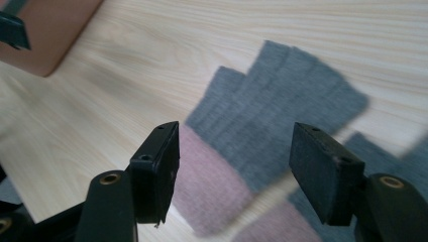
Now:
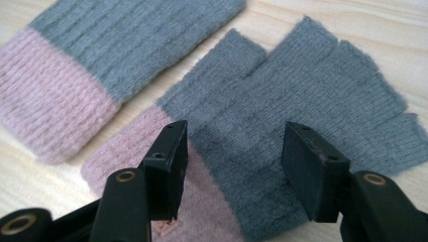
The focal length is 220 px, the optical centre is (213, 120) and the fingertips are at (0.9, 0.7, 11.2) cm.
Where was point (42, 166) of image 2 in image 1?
[198, 239]
